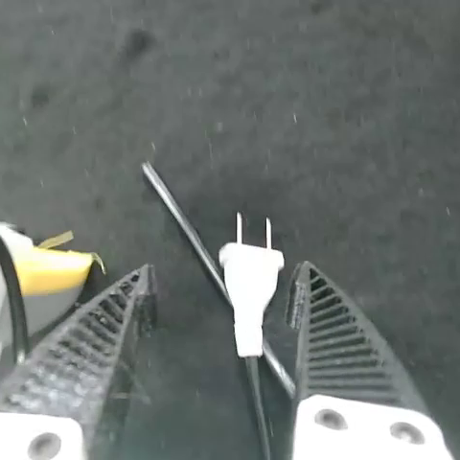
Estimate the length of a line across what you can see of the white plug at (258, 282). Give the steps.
Real size ~ 2.0 cm
Opposite edges: (227, 288), (276, 279)
Size in the image = sqrt((276 - 227)**2 + (288 - 279)**2) = 50 px
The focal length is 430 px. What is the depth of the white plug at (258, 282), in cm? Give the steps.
Distance = focal length * real size / size in the image = 430 * 2.0 / 50 = 17.2 cm
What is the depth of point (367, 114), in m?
0.19
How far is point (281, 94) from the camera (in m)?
0.20
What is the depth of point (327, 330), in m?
0.10
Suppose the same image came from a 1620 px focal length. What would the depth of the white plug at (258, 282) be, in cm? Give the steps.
Distance = focal length * real size / size in the image = 1620 * 2.0 / 50 = 64.8 cm
